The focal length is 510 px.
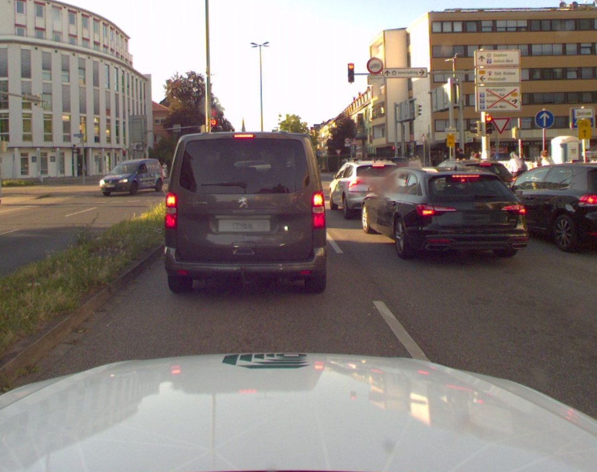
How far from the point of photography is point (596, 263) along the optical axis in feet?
26.2

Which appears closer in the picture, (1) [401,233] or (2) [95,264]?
(2) [95,264]

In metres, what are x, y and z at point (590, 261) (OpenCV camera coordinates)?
(4.27, 0.32, 8.13)

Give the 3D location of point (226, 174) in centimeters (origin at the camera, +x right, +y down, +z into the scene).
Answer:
(-81, -67, 557)

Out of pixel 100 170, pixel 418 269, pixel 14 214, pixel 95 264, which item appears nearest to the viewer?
pixel 95 264

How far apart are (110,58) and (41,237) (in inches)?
2398

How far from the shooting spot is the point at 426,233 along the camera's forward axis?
760 centimetres

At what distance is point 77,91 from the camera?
5946 cm

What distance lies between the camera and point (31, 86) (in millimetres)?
54640

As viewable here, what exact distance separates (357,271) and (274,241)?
2.16 meters

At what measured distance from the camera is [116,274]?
634cm

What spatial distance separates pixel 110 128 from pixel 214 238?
66.5m

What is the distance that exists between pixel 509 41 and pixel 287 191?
2457 inches

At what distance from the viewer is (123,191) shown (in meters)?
25.4

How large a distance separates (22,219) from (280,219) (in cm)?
1276

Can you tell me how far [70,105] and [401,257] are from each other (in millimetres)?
60373

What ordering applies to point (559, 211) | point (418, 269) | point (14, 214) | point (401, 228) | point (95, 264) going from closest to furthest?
point (95, 264) → point (418, 269) → point (401, 228) → point (559, 211) → point (14, 214)

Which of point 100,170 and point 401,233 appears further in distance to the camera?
point 100,170

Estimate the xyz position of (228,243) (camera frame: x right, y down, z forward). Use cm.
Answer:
(-79, 7, 563)

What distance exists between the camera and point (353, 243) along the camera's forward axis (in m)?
9.64

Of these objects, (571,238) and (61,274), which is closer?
(61,274)

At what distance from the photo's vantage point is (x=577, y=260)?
818 centimetres

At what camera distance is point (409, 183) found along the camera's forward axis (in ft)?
28.0
